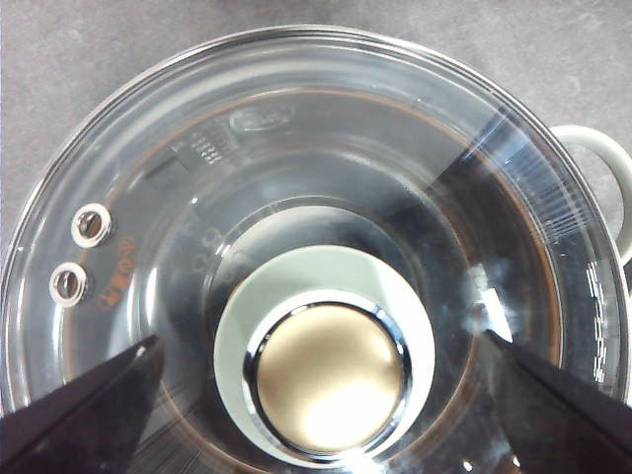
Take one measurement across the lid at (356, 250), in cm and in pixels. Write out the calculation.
Actual span ≈ 23.6 cm
Endpoints: (11, 248), (613, 252)
Span in pixels = √((613 − 11)² + (252 − 248)²) = 602 px
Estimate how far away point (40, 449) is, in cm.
7.2
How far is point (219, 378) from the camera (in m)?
0.15
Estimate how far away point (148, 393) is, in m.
0.10
